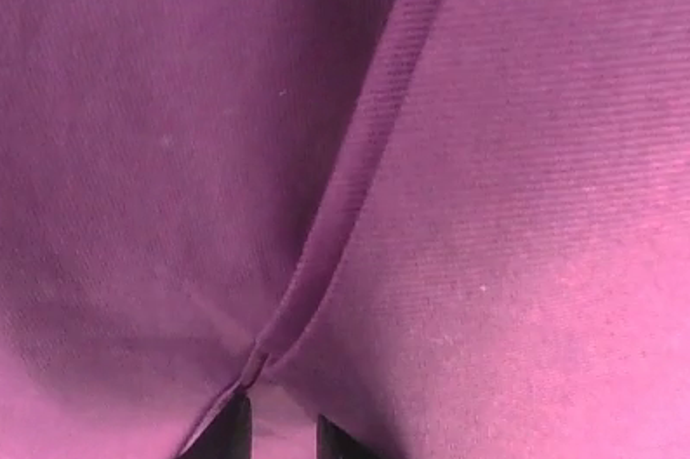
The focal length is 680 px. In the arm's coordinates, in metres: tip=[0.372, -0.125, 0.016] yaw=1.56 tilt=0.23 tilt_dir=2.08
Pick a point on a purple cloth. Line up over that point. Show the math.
Purple cloth: pixel (463, 172)
Spot straight below the gripper: (282, 409)
Offset right in the image ≈ 0.025 m
Offset up in the image ≈ 0.063 m
Image right, in the arm's axes = (cos(yaw), sin(yaw)) = (cos(1.56), sin(1.56)) = (0.011, 1.000)
Image up, in the arm's axes = (-sin(yaw), cos(yaw)) = (-1.000, 0.011)
Move = offset right × image right + offset up × image up = 0.025 × (0.011, 1.000) + 0.063 × (-1.000, 0.011) = (-0.063, 0.026) m
New position = tip + move = (0.372, -0.125) + (-0.063, 0.026) = (0.309, -0.099) m
Distance to move = √((-0.063)² + 0.026²) = 0.068 m
Lined up already (within 0.02 m)? 0.068 ≥ 0.02, so no
